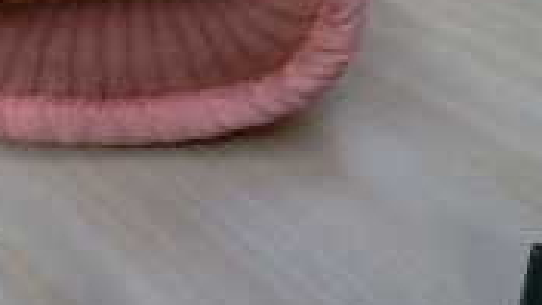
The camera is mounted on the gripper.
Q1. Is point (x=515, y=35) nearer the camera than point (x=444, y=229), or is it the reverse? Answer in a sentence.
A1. Comparing how far point (x=515, y=35) and point (x=444, y=229) are from the camera, the nearer is point (x=444, y=229).

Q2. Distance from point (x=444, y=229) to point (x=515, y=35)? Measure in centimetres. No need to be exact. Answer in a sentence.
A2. Measured in 3D, the distance from point (x=515, y=35) to point (x=444, y=229) is 5 centimetres.

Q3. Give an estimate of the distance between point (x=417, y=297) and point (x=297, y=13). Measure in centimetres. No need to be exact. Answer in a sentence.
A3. The straight-line distance between point (x=417, y=297) and point (x=297, y=13) is 6 centimetres.

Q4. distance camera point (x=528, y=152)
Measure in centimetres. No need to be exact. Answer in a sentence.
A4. In this image, the depth of point (x=528, y=152) is roughly 14 centimetres.

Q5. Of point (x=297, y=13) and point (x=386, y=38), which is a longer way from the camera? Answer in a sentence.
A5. For point (x=297, y=13) versus point (x=386, y=38), the deeper object is point (x=386, y=38).

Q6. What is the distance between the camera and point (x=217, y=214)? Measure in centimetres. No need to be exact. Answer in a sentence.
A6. The camera sees point (x=217, y=214) at a depth of 13 centimetres.

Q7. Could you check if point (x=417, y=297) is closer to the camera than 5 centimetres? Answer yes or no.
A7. no

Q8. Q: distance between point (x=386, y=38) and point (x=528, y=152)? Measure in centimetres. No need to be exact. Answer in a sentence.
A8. The vector from point (x=386, y=38) to point (x=528, y=152) has a length of 4 centimetres.

